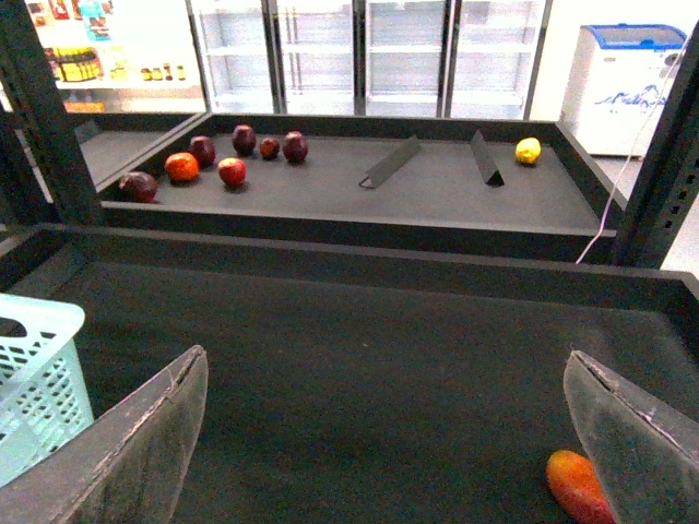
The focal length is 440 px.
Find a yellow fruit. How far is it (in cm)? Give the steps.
Position in the image: (526, 151)
Opposite edges: (528, 138), (528, 166)
Span in the image = 166 - 138 = 28 px
True span ≈ 8.2 cm
Distance from the camera = focal length × true span / span in the image = 440 × 8.2 / 28 = 128.9 cm
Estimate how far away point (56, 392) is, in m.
0.470
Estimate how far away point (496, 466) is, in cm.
51.4
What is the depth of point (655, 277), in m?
0.704
